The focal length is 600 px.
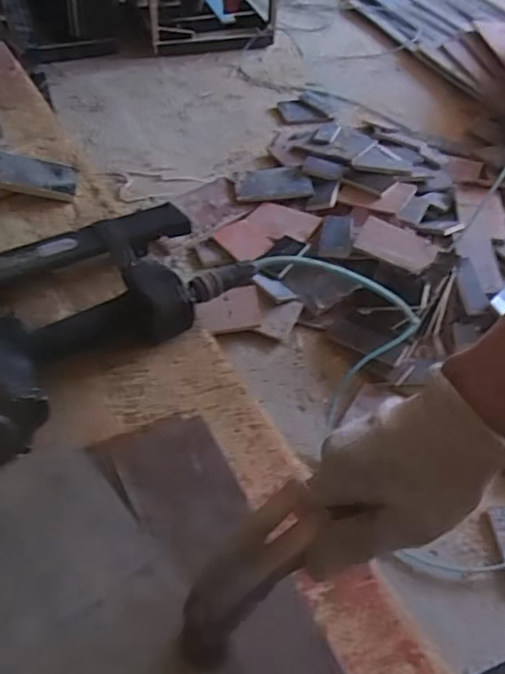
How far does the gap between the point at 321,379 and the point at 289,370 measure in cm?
7.8

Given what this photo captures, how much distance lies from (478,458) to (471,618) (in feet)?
2.908

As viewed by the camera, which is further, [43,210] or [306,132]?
[306,132]

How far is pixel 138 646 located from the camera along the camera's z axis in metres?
0.363

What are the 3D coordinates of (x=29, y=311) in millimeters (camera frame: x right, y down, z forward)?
(-220, -26, 592)

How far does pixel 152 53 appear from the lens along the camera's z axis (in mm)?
2358

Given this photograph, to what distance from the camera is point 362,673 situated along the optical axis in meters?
0.412

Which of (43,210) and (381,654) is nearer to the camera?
(381,654)

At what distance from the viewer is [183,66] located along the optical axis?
2.320 m

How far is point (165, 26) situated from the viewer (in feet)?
8.036

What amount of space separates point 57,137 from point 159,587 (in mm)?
651

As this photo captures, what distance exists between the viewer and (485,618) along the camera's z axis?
106.2 centimetres

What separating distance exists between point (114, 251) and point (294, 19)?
7.943ft

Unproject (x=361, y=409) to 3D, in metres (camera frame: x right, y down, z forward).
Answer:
(0.237, 0.157, 1.314)

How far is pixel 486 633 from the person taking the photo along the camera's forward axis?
1.044 metres

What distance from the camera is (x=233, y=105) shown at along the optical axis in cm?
216.7

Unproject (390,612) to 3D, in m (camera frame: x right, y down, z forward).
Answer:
(0.100, 0.199, 0.441)

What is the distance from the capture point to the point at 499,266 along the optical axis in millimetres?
1691

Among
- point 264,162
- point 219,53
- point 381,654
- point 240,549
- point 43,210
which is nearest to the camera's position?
point 240,549

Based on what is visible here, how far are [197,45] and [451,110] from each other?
3.418 ft

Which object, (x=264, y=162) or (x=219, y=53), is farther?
(x=219, y=53)

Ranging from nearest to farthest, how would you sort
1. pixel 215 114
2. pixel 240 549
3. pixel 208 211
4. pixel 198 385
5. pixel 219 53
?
pixel 240 549
pixel 198 385
pixel 208 211
pixel 215 114
pixel 219 53

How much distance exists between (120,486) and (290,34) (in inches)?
99.07
